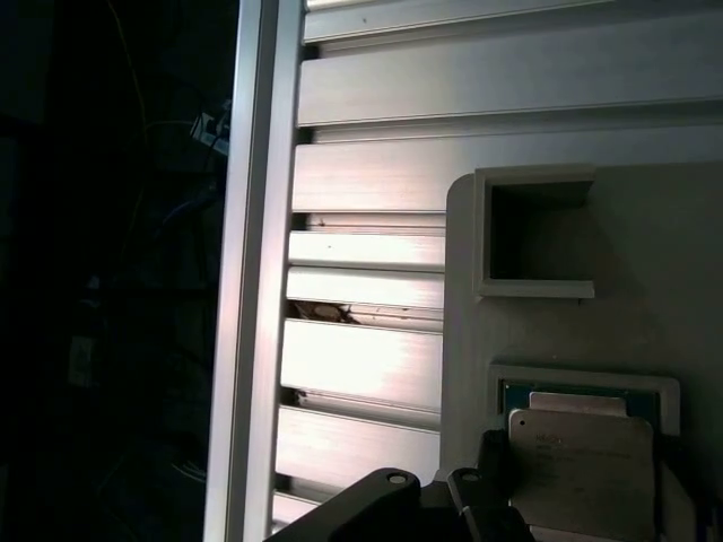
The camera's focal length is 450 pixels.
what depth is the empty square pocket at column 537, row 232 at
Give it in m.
0.154 m.
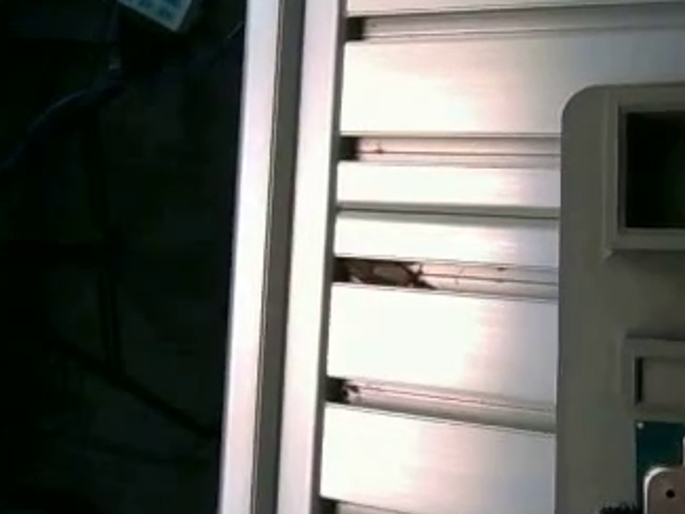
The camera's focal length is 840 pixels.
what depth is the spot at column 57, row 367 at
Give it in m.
1.234 m.
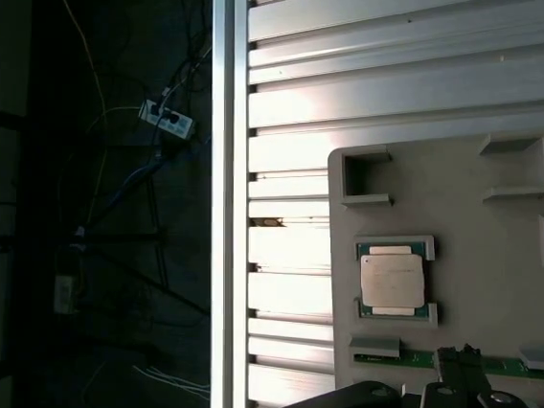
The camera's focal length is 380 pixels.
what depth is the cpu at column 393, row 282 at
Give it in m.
0.289 m.
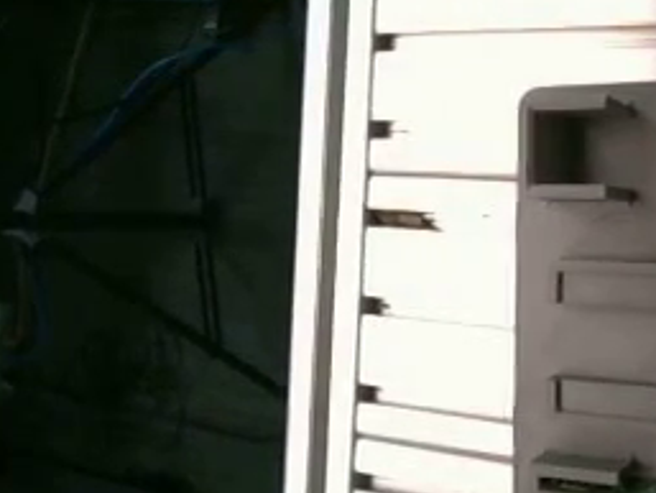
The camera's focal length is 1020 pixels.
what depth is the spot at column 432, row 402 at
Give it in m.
0.398 m.
